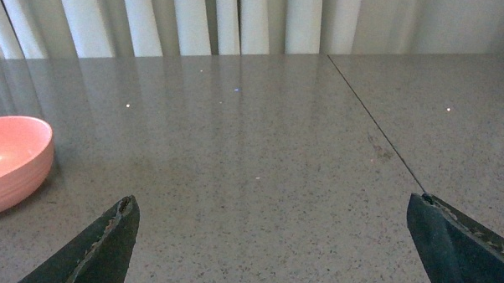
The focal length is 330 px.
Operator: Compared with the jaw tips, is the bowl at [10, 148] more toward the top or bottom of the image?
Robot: top
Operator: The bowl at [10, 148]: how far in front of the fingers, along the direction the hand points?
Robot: 24.1cm
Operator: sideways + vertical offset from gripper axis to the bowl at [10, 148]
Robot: left: 26.9cm, then down: 14.1cm
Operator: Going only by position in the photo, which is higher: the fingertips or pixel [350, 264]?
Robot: the fingertips
